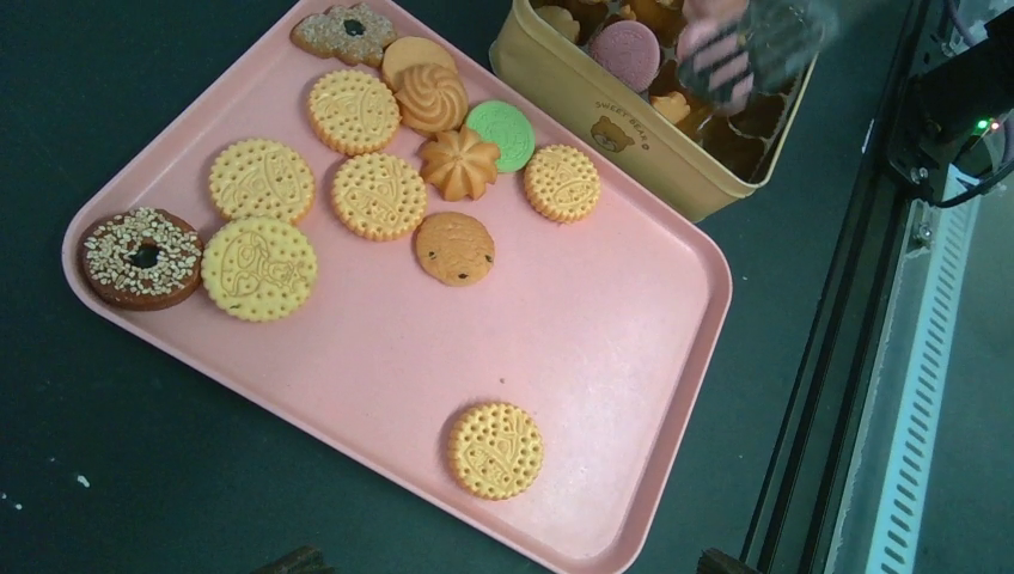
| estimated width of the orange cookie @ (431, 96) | 3.7 centimetres |
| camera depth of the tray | 30.0 centimetres |
